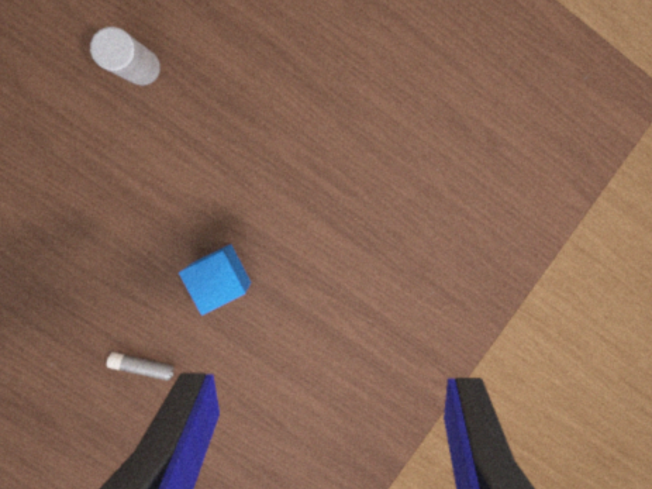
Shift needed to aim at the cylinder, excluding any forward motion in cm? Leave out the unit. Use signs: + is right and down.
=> [-13.3, -6.9]
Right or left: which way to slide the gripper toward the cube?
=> left
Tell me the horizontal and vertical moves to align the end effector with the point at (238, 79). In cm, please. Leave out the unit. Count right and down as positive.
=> [-8.1, -4.8]
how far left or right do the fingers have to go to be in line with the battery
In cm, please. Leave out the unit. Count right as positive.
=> -14.8
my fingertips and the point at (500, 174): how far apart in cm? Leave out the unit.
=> 26.4
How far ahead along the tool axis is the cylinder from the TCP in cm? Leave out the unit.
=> 18.8
